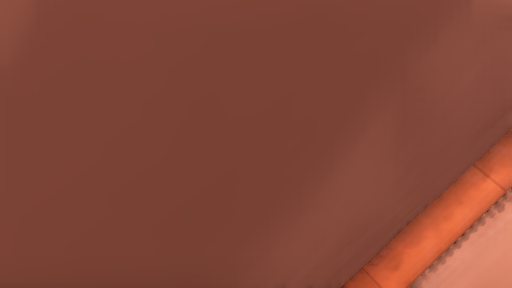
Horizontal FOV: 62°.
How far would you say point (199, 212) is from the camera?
160 mm

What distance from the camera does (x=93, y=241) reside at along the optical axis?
124 mm

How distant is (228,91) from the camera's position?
0.382 feet

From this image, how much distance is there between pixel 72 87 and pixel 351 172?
22.0 centimetres

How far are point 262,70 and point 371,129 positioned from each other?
13.3 centimetres

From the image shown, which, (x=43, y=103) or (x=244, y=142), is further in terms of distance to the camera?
(x=244, y=142)

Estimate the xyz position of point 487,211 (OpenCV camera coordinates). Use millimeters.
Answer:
(548, 160, 1014)

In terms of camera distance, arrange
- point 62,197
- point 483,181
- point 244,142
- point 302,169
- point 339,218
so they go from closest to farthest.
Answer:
point 62,197 → point 244,142 → point 302,169 → point 339,218 → point 483,181

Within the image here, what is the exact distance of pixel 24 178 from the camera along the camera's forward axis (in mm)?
89

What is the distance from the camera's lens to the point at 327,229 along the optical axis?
1.189 feet

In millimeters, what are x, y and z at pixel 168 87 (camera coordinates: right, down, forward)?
(-20, -13, 99)

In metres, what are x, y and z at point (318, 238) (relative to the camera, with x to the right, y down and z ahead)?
(0.053, 0.080, 0.364)

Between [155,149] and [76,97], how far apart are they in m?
0.03

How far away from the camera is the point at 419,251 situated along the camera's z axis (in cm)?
102.9

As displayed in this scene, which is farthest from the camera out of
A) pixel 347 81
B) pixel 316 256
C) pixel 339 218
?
pixel 316 256

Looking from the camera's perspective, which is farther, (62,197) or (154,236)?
(154,236)

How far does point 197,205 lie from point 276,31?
0.236 ft

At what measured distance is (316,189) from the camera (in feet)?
0.81

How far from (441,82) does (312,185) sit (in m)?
0.11

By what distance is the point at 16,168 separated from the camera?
0.280ft

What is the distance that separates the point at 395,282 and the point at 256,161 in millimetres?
959

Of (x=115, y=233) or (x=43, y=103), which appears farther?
(x=115, y=233)

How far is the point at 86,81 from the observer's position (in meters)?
0.08
